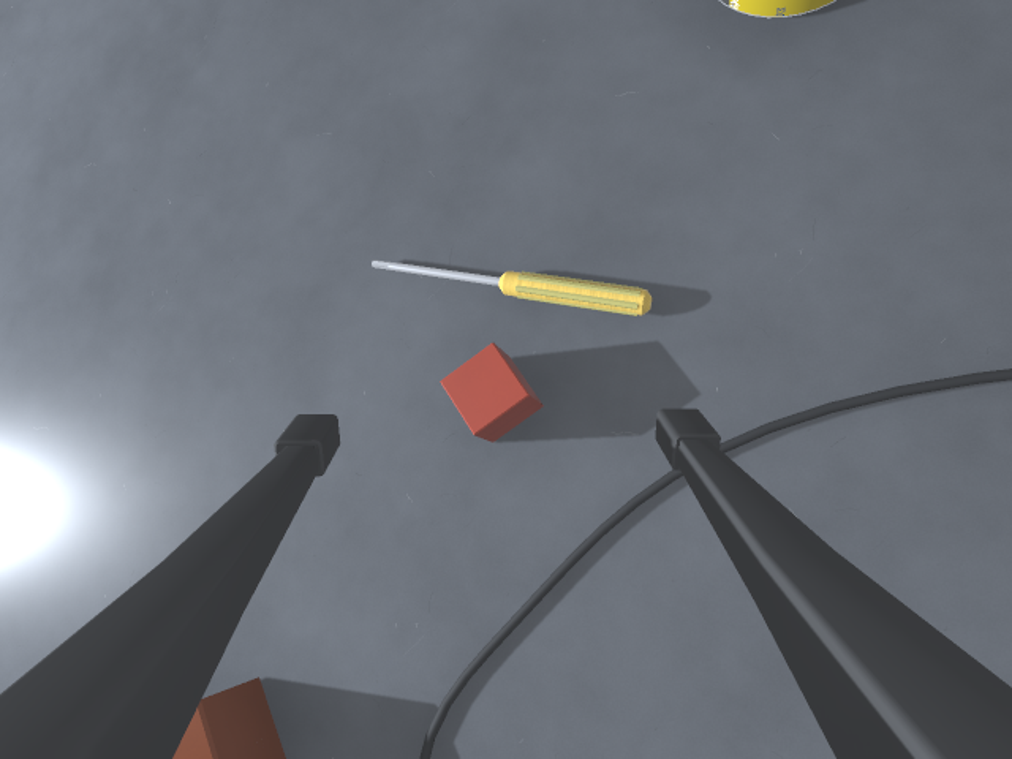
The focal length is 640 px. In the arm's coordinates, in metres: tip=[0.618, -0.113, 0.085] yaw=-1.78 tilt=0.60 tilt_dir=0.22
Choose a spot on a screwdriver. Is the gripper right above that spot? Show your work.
Screwdriver: pixel (547, 288)
Spot straight below the gripper: (592, 471)
Offset right in the picture ≈ -0.015 m
Offset up in the picture ≈ 0.086 m
Picture right, in the arm's axes = (cos(yaw), sin(yaw)) = (cos(-1.78), sin(-1.78)) = (-0.208, -0.978)
Picture up, in the arm's axes = (-sin(yaw), cos(yaw)) = (0.978, -0.208)
Move = offset right × picture right + offset up × picture up = -0.015 × (-0.208, -0.978) + 0.086 × (0.978, -0.208) = (0.087, -0.003) m
New position = tip + move = (0.618, -0.113) + (0.087, -0.003) = (0.705, -0.116) m
Distance to move = √(0.087² + (-0.003)²) = 0.087 m
Lined up (within 0.02 m)? 0.087 ≥ 0.02, so no
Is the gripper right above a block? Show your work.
Block: pixel (490, 394)
Spot straight below the gripper: (592, 471)
Offset right in the picture ≈ -0.039 m
Offset up in the picture ≈ 0.033 m
Picture right, in the arm's axes = (cos(yaw), sin(yaw)) = (cos(-1.78), sin(-1.78)) = (-0.208, -0.978)
Picture up, in the arm's axes = (-sin(yaw), cos(yaw)) = (0.978, -0.208)
Move = offset right × picture right + offset up × picture up = -0.039 × (-0.208, -0.978) + 0.033 × (0.978, -0.208) = (0.040, 0.031) m
New position = tip + move = (0.618, -0.113) + (0.040, 0.031) = (0.658, -0.082) m
Distance to move = √(0.040² + 0.031²) = 0.051 m
Lined up (within 0.02 m)? 0.051 ≥ 0.02, so no
